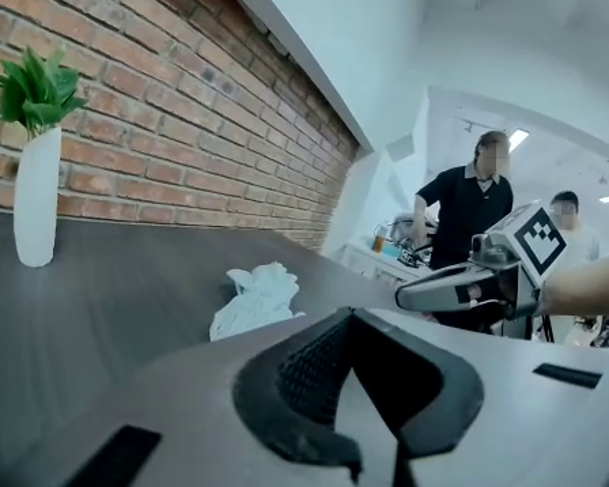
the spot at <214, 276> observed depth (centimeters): 44.7
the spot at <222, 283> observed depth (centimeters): 43.2
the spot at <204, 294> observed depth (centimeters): 37.7
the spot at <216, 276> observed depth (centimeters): 45.0
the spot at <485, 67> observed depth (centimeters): 82.0
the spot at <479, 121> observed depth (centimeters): 202.4
